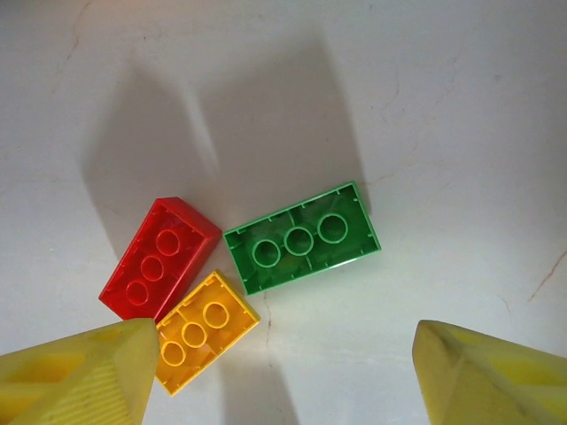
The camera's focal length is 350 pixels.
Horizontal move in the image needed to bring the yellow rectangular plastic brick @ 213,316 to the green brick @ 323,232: right.
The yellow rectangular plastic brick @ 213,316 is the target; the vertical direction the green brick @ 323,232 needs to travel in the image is down.
